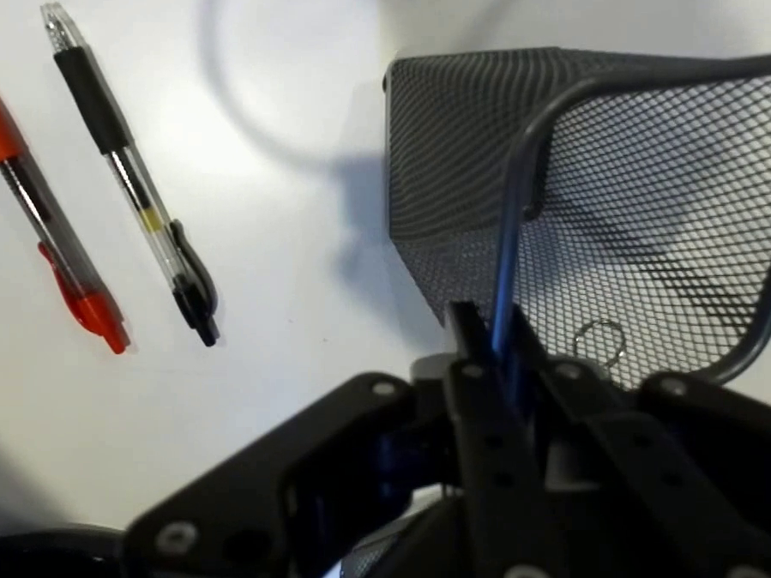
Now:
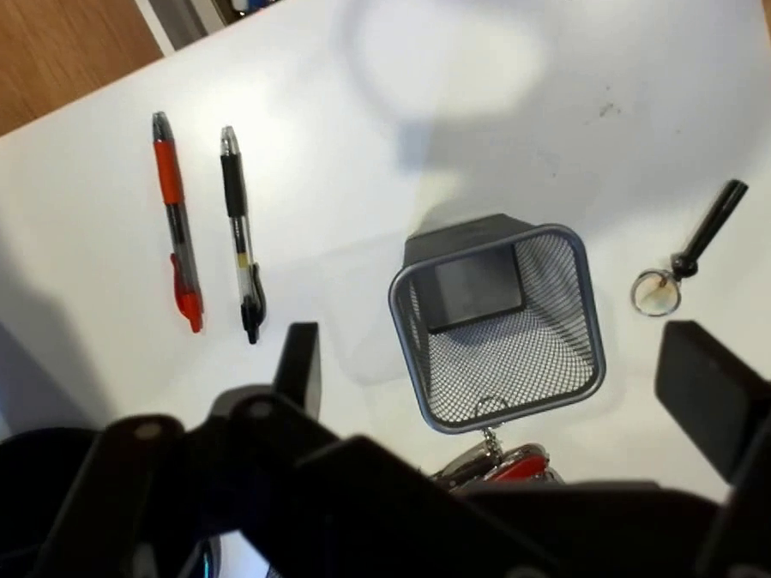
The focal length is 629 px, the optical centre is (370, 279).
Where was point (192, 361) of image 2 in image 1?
[130, 397]
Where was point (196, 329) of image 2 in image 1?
[120, 348]
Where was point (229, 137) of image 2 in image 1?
[57, 20]
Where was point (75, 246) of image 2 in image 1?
out of view
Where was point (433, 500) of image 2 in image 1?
on the gripper
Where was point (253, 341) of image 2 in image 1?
[211, 342]
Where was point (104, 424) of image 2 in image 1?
[45, 522]
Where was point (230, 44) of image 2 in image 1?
out of view
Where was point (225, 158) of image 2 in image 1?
[63, 56]
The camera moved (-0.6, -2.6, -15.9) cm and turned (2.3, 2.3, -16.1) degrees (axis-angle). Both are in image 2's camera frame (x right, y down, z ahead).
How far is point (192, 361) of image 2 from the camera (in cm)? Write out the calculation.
Same point in image 1: (130, 397)
Lens distortion: small
With the camera's turn undone = (130, 397) rotated by (-2.3, -2.3, 16.1) degrees = (72, 349)
Shift in x = 72 − 192 = -120 px
Pixels from centre = 72 − 370 = -298 px
Depth = (focal length × move right − pixels from centre × move ahead) / shift = (629 × (-0.6) − (-298) × (-15.9)) / (-120) = (-377.4 − 4738.2) / (-120) = -5115.6 / (-120) = 42.6 cm
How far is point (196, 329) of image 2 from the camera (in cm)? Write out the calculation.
Same point in image 1: (120, 348)
Lens distortion: small
With the camera's turn undone = (120, 348) rotated by (-2.3, -2.3, 16.1) degrees = (77, 298)
Shift in x = 77 − 196 = -119 px
Pixels from centre = 77 − 370 = -293 px
Depth = (focal length × move right − pixels from centre × move ahead) / shift = (629 × (-0.6) − (-293) × (-15.9)) / (-119) = (-377.4 − 4658.7) / (-119) = -5036.1 / (-119) = 42.3 cm
